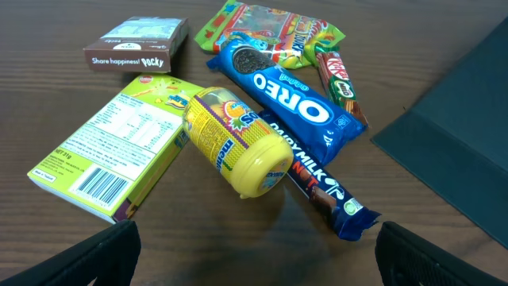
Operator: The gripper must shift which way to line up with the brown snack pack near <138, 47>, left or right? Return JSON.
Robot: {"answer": "left"}
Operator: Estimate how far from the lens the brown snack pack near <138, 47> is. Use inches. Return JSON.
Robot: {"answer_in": 9.6}
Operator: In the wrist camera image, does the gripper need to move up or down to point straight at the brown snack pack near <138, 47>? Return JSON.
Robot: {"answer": "up"}
